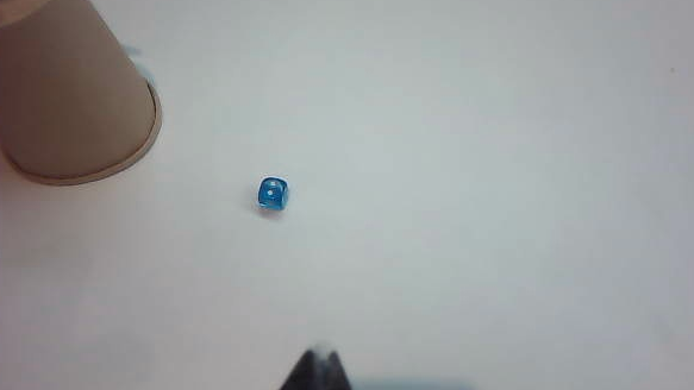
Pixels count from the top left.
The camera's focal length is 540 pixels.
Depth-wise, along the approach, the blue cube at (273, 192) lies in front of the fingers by 13.9cm.
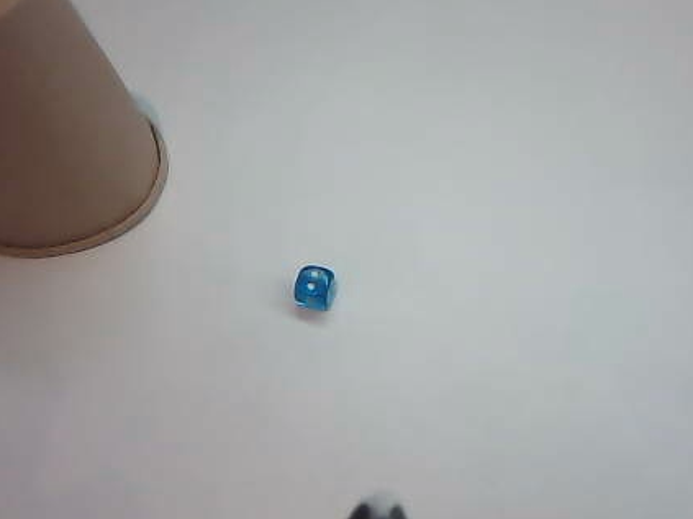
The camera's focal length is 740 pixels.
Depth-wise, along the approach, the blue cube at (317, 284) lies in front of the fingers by 14.0cm.
